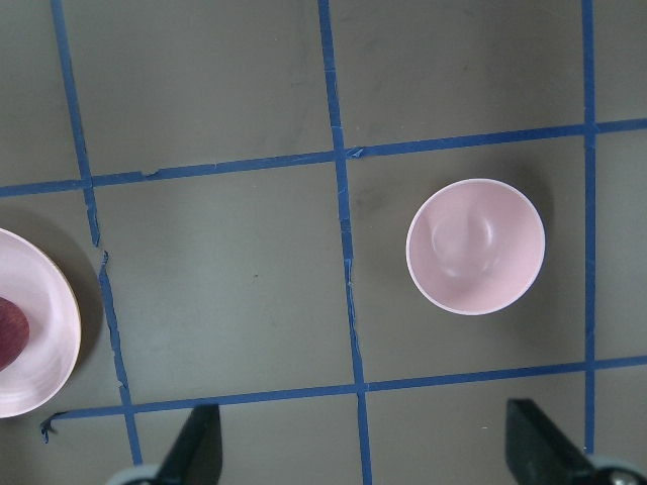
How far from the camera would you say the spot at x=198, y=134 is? Approx. 17.2 inches
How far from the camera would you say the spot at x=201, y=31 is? Approx. 16.6 inches
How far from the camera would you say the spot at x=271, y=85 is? Approx. 16.9 inches
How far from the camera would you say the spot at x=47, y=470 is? Approx. 19.7 inches
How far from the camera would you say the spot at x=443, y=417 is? Approx. 19.2 inches
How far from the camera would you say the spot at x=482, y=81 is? Approx. 16.8 inches
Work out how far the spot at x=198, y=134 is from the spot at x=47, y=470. Approx. 15.5 inches
